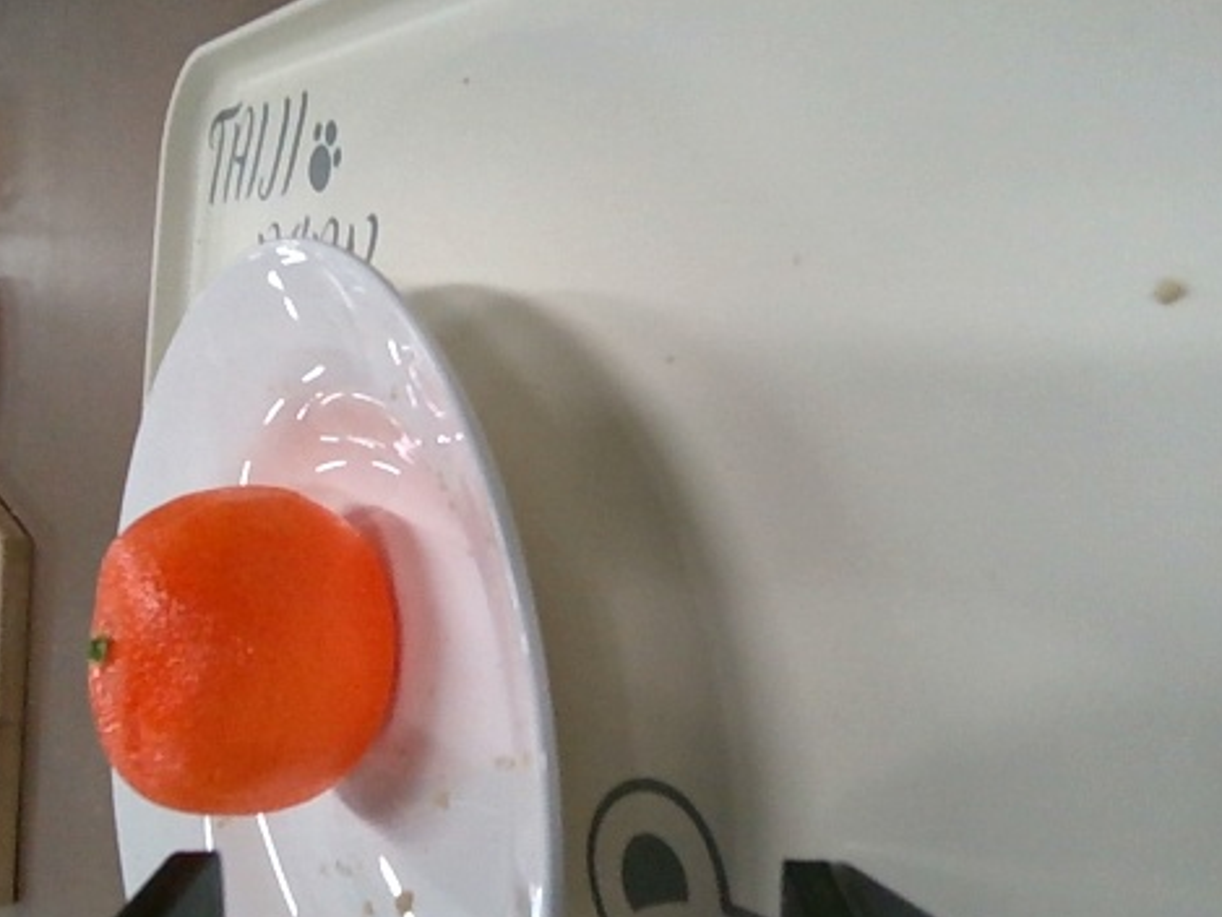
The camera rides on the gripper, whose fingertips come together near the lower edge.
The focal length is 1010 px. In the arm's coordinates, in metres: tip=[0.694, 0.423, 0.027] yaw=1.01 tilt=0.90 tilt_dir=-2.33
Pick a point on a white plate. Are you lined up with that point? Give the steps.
White plate: pixel (394, 905)
Spot straight below the gripper: (606, 861)
Gap right in the picture ≈ -0.066 m
Gap up in the picture ≈ -0.023 m
Picture right, in the arm's axes = (cos(yaw), sin(yaw)) = (cos(1.01), sin(1.01)) = (0.532, 0.847)
Picture up, in the arm's axes = (-sin(yaw), cos(yaw)) = (-0.847, 0.532)
Move = gap right * picture right + gap up * picture up = -0.066 * (0.532, 0.847) + (-0.023) * (-0.847, 0.532) = (-0.016, -0.068) m
Goal = tip + move = (0.694, 0.423) + (-0.016, -0.068) = (0.678, 0.355) m
Length of the move = sqrt((-0.016)^2 + (-0.068)^2) = 0.070 m
Lined up (within 0.02 m)? 0.070 >= 0.02, so no
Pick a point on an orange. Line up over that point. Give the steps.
Orange: pixel (243, 631)
Spot straight below the gripper: (606, 861)
Gap right in the picture ≈ -0.063 m
Gap up in the picture ≈ 0.040 m
Picture right, in the arm's axes = (cos(yaw), sin(yaw)) = (cos(1.01), sin(1.01)) = (0.532, 0.847)
Picture up, in the arm's axes = (-sin(yaw), cos(yaw)) = (-0.847, 0.532)
Move = gap right * picture right + gap up * picture up = -0.063 * (0.532, 0.847) + 0.040 * (-0.847, 0.532) = (-0.067, -0.032) m
Goal = tip + move = (0.694, 0.423) + (-0.067, -0.032) = (0.627, 0.391) m
Length of the move = sqrt((-0.067)^2 + (-0.032)^2) = 0.074 m
Lined up to begin with (within 0.02 m)? 0.074 >= 0.02, so no
